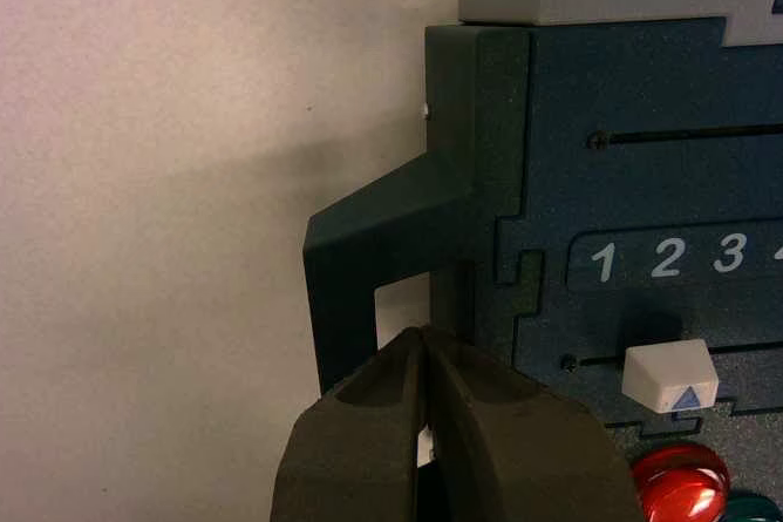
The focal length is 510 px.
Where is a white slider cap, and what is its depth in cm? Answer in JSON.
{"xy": [654, 363], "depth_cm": 11.7}
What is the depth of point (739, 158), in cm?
10.5
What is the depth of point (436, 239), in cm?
11.3
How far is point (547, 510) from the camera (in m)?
0.068
